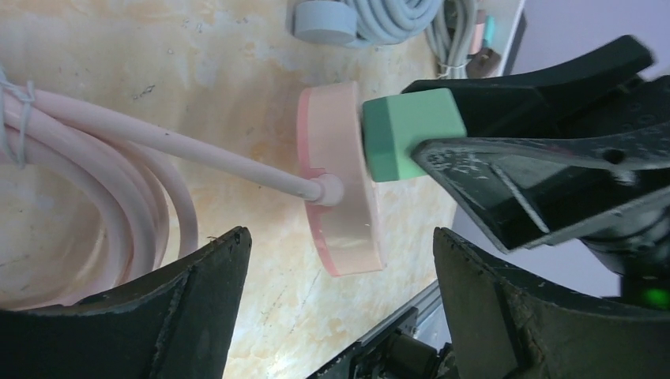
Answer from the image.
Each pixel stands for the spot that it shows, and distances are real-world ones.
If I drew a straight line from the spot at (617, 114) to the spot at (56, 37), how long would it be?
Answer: It's about 236mm.
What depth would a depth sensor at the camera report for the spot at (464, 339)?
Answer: That's 110mm.
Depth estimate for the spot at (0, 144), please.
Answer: About 97mm from the camera.
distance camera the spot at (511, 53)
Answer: Roughly 495mm.
